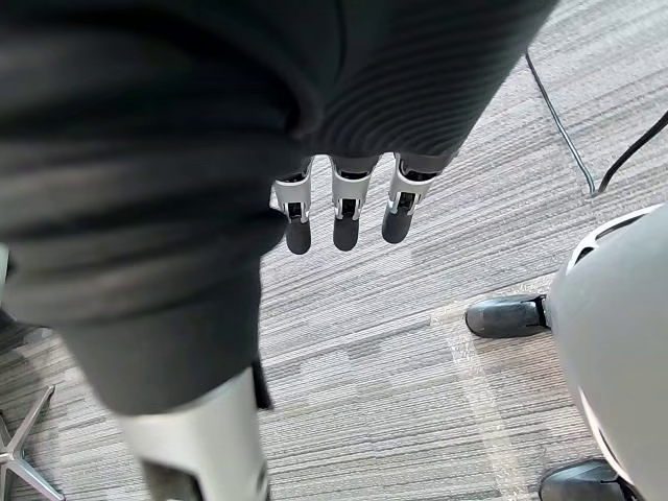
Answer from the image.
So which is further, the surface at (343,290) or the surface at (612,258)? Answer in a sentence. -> Of the surface at (343,290) and the surface at (612,258), the one with the larger depth is the surface at (343,290).
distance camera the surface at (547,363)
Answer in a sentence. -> The range from the camera to the surface at (547,363) is 47.9 centimetres.
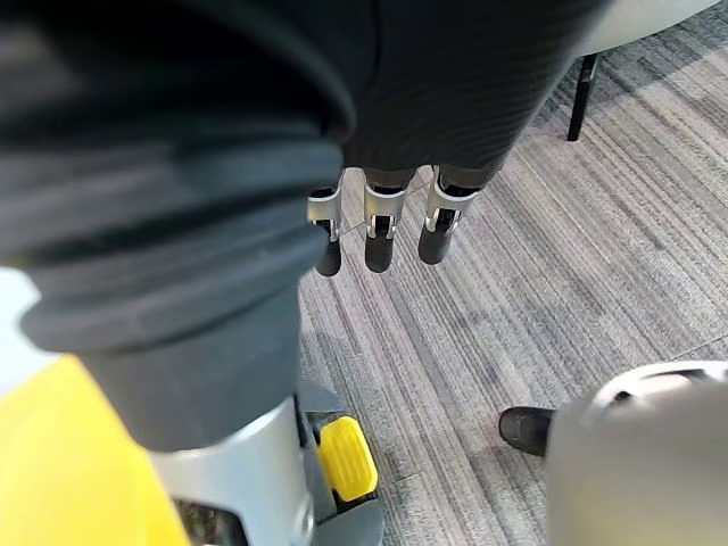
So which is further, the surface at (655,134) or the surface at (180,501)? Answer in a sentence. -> Of the surface at (655,134) and the surface at (180,501), the one with the larger depth is the surface at (655,134).
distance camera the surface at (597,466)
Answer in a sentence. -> The range from the camera to the surface at (597,466) is 12.9 centimetres.
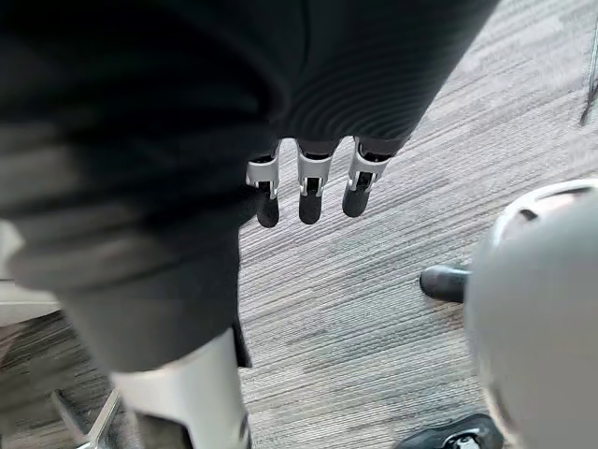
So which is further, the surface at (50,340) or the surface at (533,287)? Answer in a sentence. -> Of the surface at (50,340) and the surface at (533,287), the one with the larger depth is the surface at (50,340).
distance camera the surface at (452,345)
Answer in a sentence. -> The range from the camera to the surface at (452,345) is 48.5 centimetres.
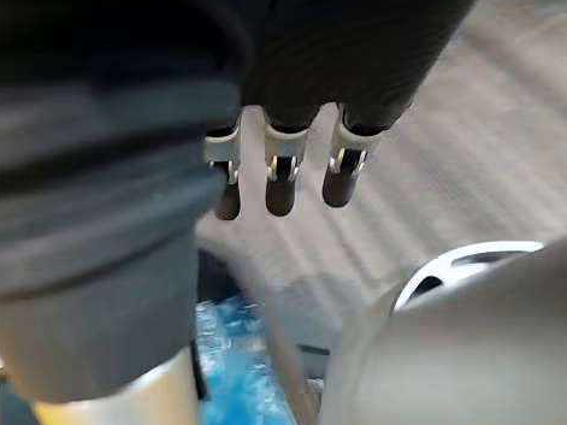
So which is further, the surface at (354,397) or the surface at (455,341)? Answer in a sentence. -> Of the surface at (354,397) and the surface at (455,341), the one with the larger depth is the surface at (354,397).
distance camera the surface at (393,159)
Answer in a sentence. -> The range from the camera to the surface at (393,159) is 62.7 centimetres.
